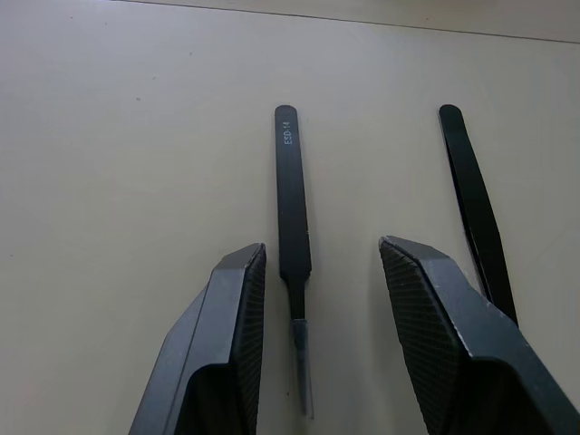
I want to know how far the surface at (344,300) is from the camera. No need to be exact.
~100 mm
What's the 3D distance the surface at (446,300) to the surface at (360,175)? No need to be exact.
~69 mm
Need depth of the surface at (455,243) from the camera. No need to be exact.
~114 mm
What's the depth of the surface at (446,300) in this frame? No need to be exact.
~64 mm
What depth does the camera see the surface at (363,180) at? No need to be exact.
~125 mm
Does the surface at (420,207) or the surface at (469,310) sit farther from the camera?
the surface at (420,207)
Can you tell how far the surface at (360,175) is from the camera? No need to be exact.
~127 mm
